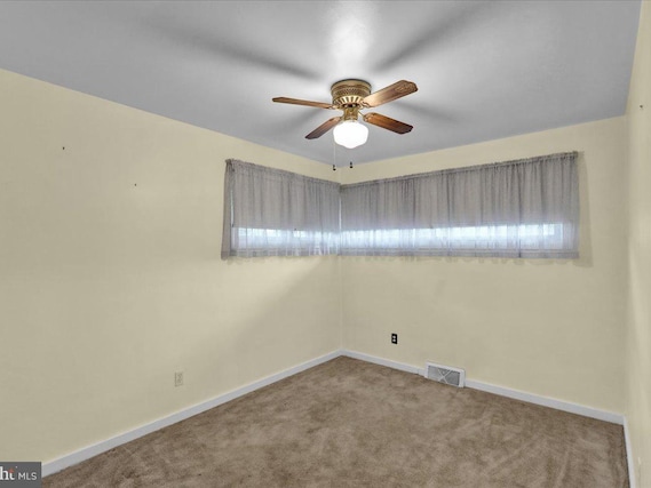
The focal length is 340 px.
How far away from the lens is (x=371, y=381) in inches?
143

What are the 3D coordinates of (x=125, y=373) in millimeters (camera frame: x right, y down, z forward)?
(-1488, 962, 2566)

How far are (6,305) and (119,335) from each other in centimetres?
69

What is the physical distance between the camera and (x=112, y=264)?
2502 millimetres

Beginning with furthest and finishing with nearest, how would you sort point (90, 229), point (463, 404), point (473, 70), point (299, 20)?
point (463, 404) → point (90, 229) → point (473, 70) → point (299, 20)

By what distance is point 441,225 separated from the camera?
3651 millimetres

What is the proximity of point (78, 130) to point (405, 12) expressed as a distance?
2206 millimetres

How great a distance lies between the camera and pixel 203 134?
120 inches

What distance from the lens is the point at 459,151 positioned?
356 cm

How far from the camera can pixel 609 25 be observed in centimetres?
160

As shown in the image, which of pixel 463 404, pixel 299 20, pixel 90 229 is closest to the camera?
pixel 299 20

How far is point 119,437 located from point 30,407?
632mm

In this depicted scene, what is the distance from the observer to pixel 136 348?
2.63 metres

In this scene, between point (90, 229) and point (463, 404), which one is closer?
point (90, 229)

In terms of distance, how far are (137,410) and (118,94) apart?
2320 millimetres

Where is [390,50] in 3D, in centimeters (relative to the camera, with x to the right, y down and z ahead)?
(35, -103, 182)

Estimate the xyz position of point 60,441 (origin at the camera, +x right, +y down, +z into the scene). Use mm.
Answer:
(-1727, 1289, 2250)

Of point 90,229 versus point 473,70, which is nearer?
point 473,70

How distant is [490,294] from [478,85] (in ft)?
6.57

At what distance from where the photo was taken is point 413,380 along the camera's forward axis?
365 centimetres

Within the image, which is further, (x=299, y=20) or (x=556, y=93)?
(x=556, y=93)

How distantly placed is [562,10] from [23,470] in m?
3.80

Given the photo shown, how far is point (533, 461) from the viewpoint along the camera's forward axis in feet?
7.46
